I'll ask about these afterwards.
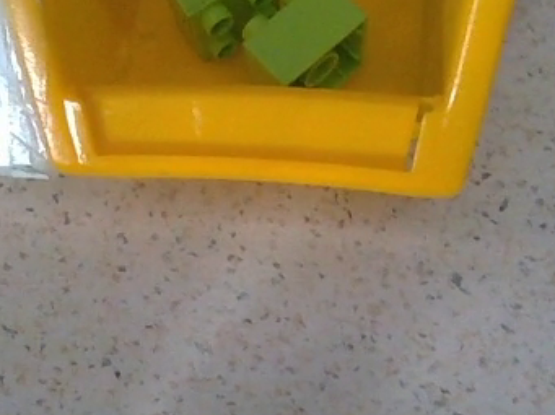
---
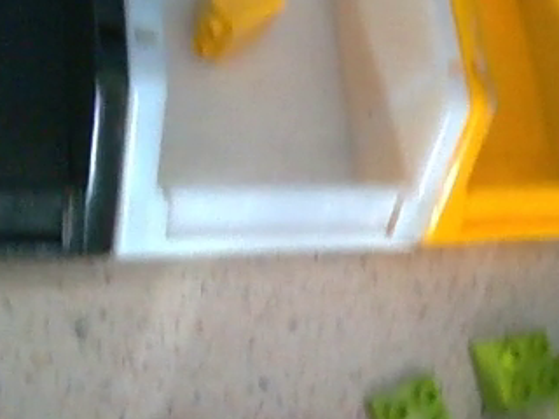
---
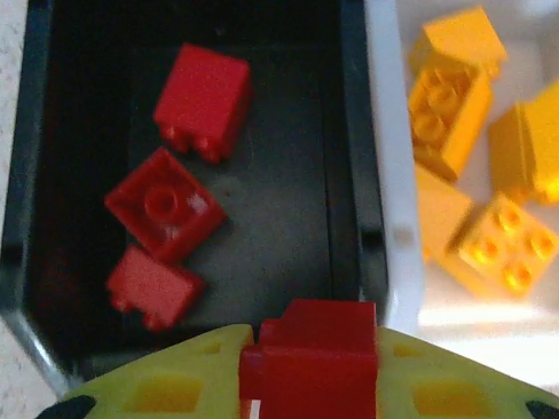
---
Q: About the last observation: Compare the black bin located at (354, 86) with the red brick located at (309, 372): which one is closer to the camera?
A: the red brick
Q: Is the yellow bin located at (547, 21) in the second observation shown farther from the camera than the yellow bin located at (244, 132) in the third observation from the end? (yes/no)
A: yes
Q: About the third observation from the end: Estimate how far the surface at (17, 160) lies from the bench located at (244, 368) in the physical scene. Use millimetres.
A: ~96 millimetres
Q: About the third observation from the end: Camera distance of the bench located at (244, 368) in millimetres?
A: ~202 millimetres
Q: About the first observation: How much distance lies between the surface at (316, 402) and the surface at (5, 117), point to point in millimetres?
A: ~127 millimetres
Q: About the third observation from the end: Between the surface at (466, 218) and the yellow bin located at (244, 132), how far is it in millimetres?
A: ~78 millimetres
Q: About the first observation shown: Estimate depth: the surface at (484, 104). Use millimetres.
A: ~164 millimetres
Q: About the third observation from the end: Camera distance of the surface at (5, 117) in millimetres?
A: ~182 millimetres
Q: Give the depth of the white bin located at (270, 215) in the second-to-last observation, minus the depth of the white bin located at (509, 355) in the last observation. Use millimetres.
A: 82 millimetres
